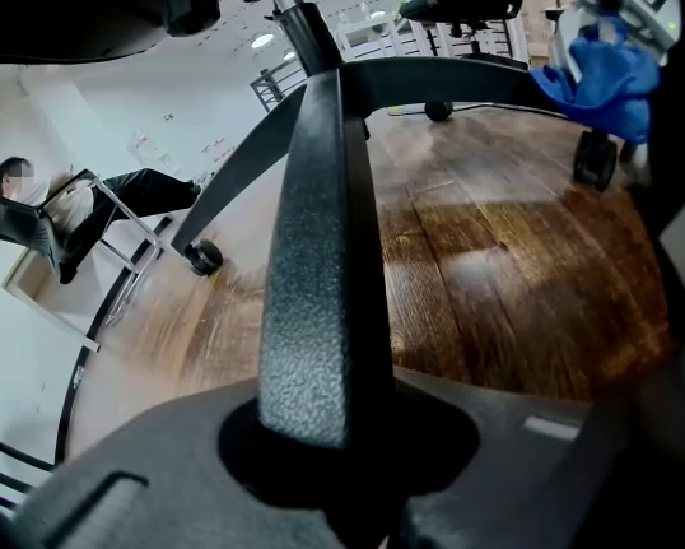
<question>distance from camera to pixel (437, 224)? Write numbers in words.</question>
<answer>eighteen centimetres</answer>
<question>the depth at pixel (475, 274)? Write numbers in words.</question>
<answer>fourteen centimetres</answer>
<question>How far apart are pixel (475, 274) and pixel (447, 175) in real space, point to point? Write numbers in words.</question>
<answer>sixteen centimetres</answer>
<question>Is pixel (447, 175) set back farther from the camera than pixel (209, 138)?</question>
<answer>nope</answer>
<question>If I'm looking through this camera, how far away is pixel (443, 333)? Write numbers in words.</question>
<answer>twelve centimetres</answer>
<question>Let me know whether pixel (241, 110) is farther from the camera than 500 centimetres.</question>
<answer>nope</answer>
